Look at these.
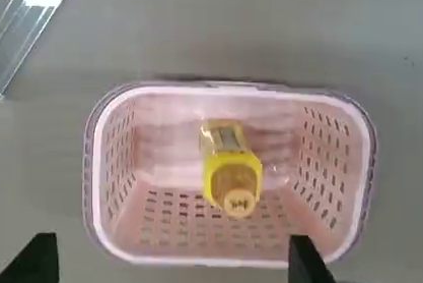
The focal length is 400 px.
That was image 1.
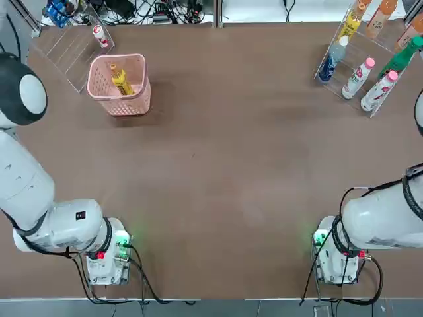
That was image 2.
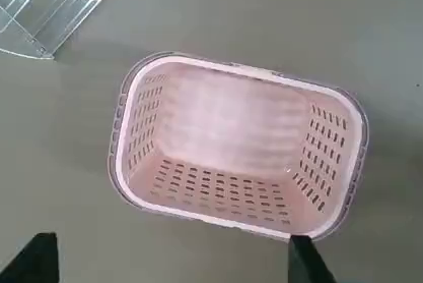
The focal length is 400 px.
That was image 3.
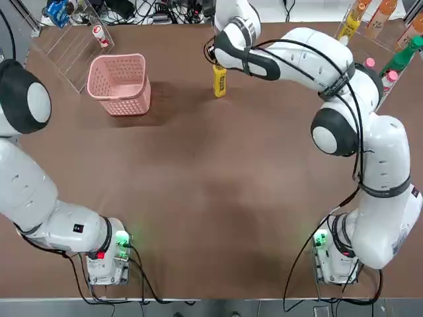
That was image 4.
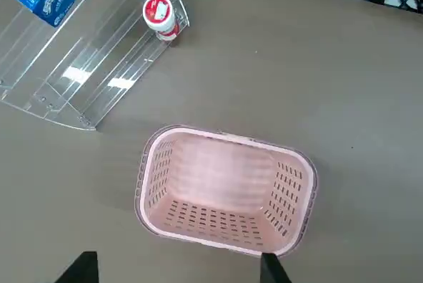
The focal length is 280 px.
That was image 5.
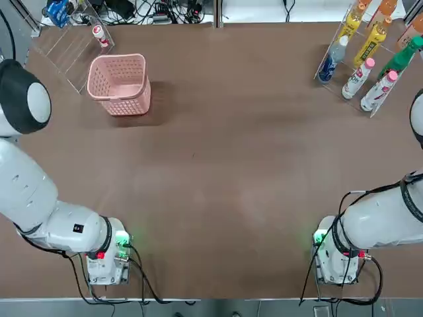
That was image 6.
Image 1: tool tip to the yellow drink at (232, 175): 9.3 inches
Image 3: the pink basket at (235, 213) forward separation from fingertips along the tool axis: 13.8 inches
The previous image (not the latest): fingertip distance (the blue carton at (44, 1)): 15.6 inches
